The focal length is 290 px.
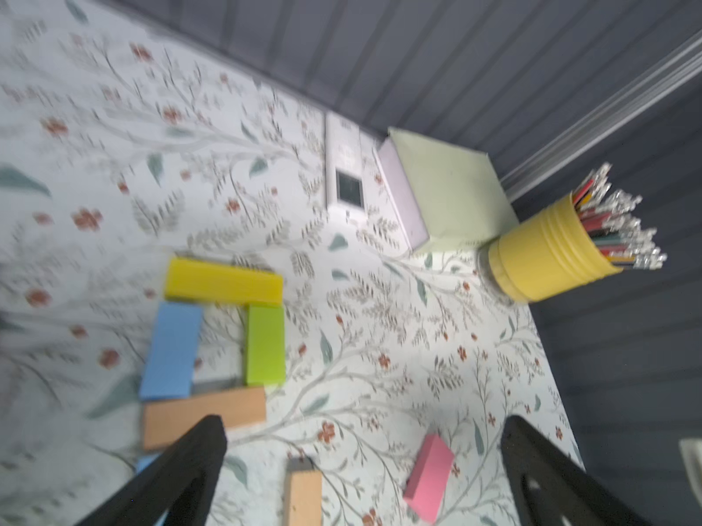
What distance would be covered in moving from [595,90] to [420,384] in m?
0.55

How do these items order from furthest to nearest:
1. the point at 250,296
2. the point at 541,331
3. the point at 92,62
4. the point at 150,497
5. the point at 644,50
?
1. the point at 541,331
2. the point at 644,50
3. the point at 92,62
4. the point at 250,296
5. the point at 150,497

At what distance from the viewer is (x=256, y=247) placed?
292 millimetres

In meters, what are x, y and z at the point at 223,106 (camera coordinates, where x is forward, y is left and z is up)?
(0.342, 0.145, 0.167)

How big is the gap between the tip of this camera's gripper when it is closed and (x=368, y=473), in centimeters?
20.5

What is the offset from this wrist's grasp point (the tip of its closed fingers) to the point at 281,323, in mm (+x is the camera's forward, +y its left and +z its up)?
(163, 64, 1)

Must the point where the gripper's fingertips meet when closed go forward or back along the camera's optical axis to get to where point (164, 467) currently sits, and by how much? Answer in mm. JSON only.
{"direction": "back", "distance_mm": 23}

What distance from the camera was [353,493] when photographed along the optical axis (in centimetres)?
24.7

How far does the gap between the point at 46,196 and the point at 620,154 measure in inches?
30.02

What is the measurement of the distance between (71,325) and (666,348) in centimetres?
68.8

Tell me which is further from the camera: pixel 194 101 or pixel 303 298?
pixel 194 101

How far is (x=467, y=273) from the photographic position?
1.516ft

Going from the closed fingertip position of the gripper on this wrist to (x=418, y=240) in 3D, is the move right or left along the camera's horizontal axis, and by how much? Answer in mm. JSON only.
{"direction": "right", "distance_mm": 90}

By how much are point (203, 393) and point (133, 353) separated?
0.05m

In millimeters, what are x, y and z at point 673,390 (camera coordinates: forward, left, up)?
(407, -463, -171)

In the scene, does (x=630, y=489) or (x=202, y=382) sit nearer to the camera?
(x=202, y=382)

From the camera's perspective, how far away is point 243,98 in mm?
364

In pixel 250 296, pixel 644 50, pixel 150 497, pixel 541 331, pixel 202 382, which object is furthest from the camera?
pixel 541 331

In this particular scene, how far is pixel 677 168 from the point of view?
433mm

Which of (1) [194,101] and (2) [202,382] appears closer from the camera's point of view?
(2) [202,382]

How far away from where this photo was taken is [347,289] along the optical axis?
0.33 m

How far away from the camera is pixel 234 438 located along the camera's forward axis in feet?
0.72

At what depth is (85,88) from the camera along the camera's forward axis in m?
0.27

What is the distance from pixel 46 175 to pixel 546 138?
0.72 meters

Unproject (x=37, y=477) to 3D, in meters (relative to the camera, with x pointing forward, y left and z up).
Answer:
(0.168, 0.171, -0.110)

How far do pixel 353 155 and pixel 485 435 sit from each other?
36.9 centimetres

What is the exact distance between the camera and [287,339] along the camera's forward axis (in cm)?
27.1
